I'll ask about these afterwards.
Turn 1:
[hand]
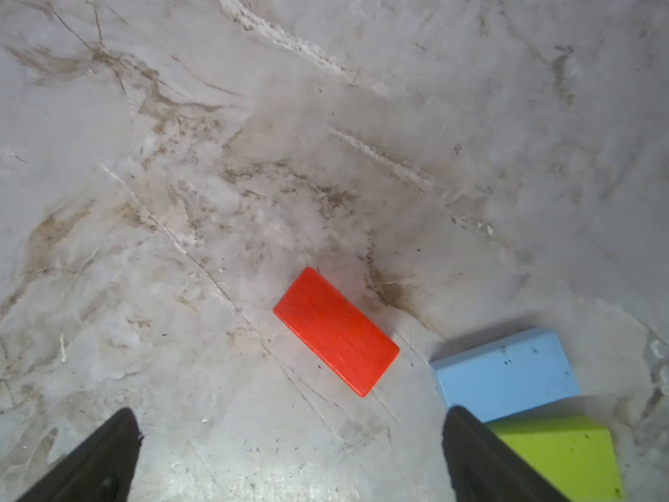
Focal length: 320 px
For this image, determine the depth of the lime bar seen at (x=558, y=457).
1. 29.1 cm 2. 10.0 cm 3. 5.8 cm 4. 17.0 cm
4. 17.0 cm
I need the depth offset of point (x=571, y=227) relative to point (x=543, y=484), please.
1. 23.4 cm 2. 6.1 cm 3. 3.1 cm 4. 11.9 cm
4. 11.9 cm
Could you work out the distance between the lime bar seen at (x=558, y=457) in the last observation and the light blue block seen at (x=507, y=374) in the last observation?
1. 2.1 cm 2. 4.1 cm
2. 4.1 cm
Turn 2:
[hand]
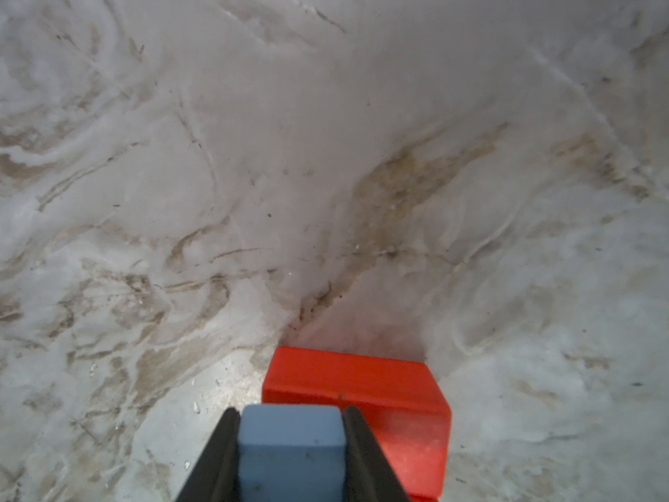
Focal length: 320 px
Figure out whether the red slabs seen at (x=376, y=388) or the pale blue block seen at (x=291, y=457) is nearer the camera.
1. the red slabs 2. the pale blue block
2. the pale blue block
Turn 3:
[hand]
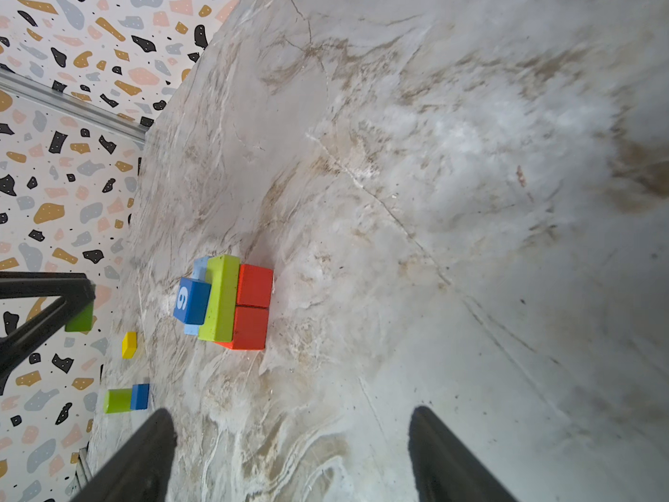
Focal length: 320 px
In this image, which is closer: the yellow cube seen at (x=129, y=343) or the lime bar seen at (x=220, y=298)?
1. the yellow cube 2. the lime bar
2. the lime bar
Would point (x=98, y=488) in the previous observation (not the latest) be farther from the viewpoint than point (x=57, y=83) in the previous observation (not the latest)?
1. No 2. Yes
2. Yes
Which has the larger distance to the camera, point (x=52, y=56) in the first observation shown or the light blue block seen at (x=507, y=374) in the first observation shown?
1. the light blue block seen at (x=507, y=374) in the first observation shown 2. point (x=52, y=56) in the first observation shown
2. point (x=52, y=56) in the first observation shown
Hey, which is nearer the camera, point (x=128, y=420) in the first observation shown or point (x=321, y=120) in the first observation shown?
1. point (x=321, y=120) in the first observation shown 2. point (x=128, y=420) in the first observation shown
2. point (x=128, y=420) in the first observation shown
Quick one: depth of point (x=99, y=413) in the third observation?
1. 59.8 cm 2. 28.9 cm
1. 59.8 cm
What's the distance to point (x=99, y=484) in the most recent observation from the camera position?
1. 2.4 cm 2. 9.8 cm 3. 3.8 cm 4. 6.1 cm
4. 6.1 cm
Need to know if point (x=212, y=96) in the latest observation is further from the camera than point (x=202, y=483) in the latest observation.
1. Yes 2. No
1. Yes
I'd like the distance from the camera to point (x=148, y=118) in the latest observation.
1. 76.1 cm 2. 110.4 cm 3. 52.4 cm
1. 76.1 cm
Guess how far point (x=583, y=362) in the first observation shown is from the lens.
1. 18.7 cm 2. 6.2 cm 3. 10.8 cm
1. 18.7 cm
